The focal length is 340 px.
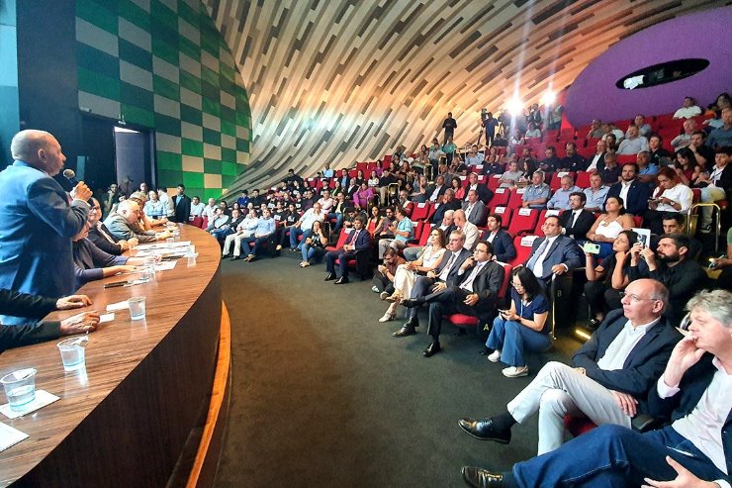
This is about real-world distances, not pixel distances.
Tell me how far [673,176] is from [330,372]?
396 centimetres

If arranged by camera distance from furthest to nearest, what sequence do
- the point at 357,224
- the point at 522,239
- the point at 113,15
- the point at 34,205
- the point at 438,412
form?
the point at 113,15 > the point at 357,224 > the point at 522,239 > the point at 438,412 > the point at 34,205

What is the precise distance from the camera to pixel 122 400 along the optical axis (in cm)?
85

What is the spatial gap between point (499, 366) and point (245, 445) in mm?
1716

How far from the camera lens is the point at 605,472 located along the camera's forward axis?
110 cm

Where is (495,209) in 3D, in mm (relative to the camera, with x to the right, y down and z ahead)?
(1917, -514, 5074)

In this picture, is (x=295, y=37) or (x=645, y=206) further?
(x=295, y=37)

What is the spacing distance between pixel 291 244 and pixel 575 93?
26.7 feet

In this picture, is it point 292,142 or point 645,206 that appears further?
point 292,142

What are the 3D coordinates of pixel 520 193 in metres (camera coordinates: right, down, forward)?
(2.37, -0.77, 5.22)

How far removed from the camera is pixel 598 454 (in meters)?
1.12

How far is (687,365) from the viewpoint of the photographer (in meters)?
1.23

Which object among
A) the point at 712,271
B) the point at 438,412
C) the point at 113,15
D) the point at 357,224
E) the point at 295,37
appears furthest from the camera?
the point at 295,37

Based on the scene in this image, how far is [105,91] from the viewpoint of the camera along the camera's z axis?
20.9 ft

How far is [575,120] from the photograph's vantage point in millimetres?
8852

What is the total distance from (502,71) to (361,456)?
1142cm

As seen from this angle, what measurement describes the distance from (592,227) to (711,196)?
108 cm

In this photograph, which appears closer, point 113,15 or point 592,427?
point 592,427

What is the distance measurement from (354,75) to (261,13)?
2.80 metres

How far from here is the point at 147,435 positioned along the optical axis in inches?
38.5

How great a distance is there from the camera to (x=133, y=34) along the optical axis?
276 inches

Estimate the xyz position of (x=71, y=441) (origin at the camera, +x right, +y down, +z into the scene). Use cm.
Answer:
(-58, 39, 67)

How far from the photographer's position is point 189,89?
848cm
